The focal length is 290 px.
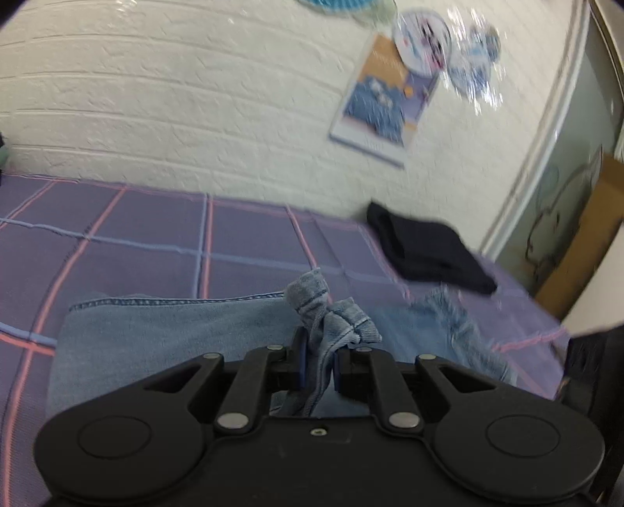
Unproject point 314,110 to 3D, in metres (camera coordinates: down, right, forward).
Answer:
(-0.292, -0.011, 0.498)

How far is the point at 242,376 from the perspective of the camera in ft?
0.25

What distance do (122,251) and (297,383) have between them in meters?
0.29

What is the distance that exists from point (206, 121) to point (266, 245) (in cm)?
26.6

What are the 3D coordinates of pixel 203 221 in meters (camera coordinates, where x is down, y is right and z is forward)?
(-0.061, -0.169, 0.391)

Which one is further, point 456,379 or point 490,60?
point 490,60

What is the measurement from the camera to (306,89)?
46.8cm

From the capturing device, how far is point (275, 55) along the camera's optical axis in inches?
16.16

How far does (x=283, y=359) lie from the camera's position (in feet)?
0.32

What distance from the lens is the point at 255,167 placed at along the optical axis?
0.53 metres

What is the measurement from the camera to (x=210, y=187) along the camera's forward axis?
0.52m

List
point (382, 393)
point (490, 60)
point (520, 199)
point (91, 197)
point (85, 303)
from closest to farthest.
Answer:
point (382, 393), point (85, 303), point (91, 197), point (490, 60), point (520, 199)

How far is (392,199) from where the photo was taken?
26.66 inches

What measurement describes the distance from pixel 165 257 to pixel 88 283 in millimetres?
100

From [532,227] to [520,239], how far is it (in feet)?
0.27

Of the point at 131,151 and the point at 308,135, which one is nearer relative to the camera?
the point at 131,151

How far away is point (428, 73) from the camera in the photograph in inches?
19.87

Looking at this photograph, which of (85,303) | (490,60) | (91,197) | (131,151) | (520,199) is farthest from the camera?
(520,199)

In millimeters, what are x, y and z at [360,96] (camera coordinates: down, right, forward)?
(-334, 79, 504)

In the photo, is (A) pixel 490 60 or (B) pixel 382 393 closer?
(B) pixel 382 393

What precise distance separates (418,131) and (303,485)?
2.243 feet

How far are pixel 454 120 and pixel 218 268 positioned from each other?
63.8 centimetres

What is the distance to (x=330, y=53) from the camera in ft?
1.43
